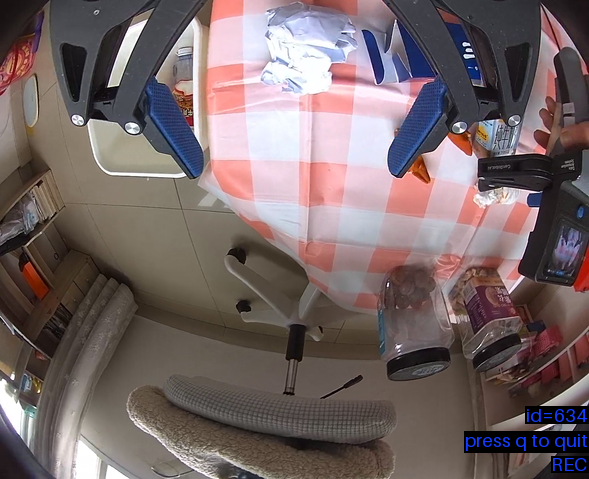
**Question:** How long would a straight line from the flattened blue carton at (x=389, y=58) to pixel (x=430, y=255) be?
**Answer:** 27.2 cm

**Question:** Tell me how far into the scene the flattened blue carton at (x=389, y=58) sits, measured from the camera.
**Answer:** 14.3 cm

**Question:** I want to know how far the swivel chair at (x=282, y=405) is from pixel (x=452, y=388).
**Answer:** 117.5 cm

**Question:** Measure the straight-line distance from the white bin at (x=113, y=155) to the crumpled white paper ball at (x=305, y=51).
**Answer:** 35.3 cm

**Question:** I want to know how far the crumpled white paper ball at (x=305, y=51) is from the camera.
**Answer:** 12.0 cm

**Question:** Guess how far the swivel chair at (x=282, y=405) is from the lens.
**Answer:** 28.3 cm

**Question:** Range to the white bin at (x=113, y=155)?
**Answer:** 27.6 cm

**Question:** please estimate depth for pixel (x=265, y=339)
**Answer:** 110.7 cm

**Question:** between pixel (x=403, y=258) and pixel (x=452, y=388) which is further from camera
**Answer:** Pixel (x=452, y=388)

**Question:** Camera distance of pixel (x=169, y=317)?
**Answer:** 113.9 cm

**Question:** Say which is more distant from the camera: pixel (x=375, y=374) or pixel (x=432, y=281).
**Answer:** Pixel (x=375, y=374)

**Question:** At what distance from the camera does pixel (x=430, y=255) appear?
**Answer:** 30.0 cm

